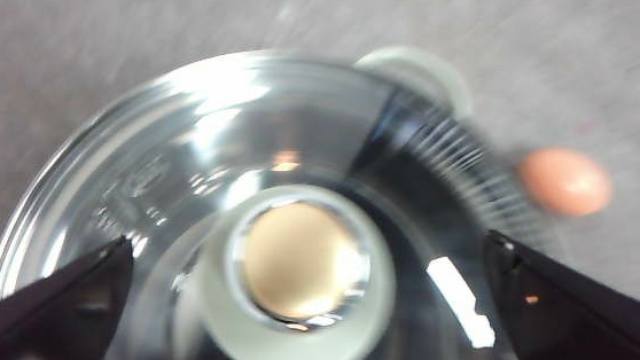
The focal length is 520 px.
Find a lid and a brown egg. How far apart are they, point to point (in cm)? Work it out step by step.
Lid: at (246, 162), depth ≈ 29.8 cm
Brown egg: at (561, 178), depth ≈ 37.8 cm
Difference across the image ≈ 21.9 cm
Depth difference = 37.8 − 29.8 = 8.0 cm
Distance = √(difference across the image² + depth difference²) = √(21.9² + 8.0²) = 23.3 cm
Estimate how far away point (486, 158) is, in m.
0.262
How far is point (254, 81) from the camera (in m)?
0.275
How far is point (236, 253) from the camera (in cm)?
17.6
